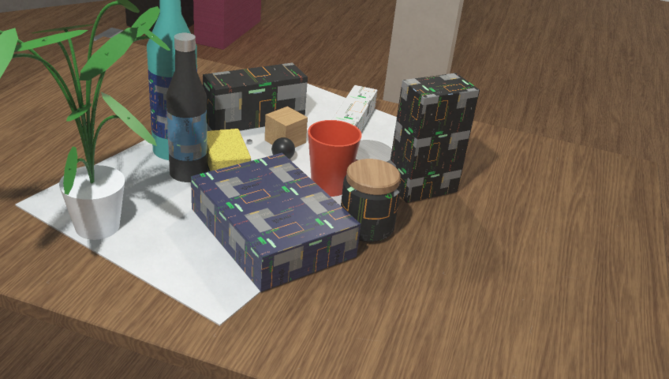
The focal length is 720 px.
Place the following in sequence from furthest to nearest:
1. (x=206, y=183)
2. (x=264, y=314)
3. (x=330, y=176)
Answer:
(x=330, y=176)
(x=206, y=183)
(x=264, y=314)

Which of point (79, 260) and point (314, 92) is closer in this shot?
point (79, 260)

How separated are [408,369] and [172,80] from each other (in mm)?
541

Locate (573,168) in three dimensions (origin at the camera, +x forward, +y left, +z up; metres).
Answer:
(1.291, -0.428, 0.037)

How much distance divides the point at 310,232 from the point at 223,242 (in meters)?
0.132

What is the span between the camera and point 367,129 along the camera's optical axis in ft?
4.393

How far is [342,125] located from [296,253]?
282 mm

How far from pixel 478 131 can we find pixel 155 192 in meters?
0.623

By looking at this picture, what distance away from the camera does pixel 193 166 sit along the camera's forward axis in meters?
1.129

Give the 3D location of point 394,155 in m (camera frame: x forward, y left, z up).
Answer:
(1.153, -0.097, 0.054)

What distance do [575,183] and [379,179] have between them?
42.5cm

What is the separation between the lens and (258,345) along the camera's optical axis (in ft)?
2.845

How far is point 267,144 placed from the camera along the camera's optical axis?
49.74 inches

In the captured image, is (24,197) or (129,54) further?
(129,54)

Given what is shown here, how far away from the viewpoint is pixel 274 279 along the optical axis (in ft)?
3.099

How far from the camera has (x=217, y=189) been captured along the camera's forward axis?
1027 mm

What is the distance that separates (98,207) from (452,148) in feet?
1.750

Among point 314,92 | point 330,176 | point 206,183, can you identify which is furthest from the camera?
point 314,92

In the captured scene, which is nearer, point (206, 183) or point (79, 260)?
point (79, 260)

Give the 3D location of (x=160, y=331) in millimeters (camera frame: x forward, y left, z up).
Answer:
(873, 211, -171)

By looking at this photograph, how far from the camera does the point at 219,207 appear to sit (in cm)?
99.1

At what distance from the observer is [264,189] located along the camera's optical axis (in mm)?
1038

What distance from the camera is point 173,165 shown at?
1.132 meters
